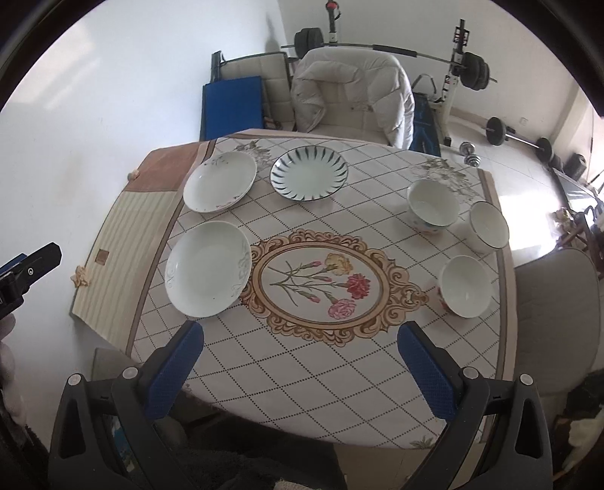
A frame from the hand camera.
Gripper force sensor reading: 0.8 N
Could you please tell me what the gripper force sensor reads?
0.8 N
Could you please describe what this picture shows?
A gripper is held over a table with a patterned cloth, on which white plates and bowls are set out, with chairs and weightlifting equipment in the background.
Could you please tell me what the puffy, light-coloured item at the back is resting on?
A chair
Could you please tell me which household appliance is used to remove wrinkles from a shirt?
An iron
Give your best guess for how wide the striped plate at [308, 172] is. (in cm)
About 18.8 centimeters across.
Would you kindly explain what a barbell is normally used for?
It is normally lifted as exercise to build strength.
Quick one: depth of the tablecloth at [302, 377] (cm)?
I'd say 36.2 centimeters.
